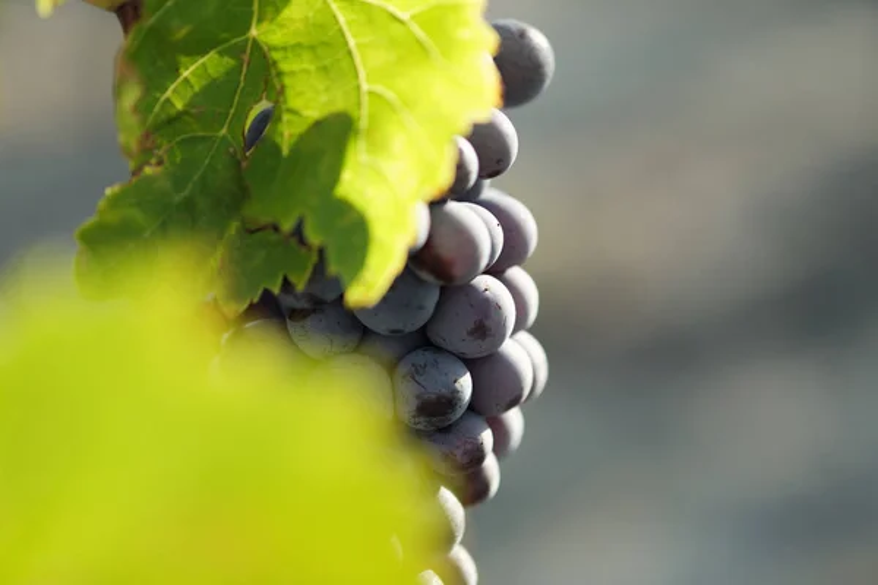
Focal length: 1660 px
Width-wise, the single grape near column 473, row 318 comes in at 1.6cm.
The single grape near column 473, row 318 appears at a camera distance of 29.2cm.
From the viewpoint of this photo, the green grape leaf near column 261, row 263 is 25.5cm away.
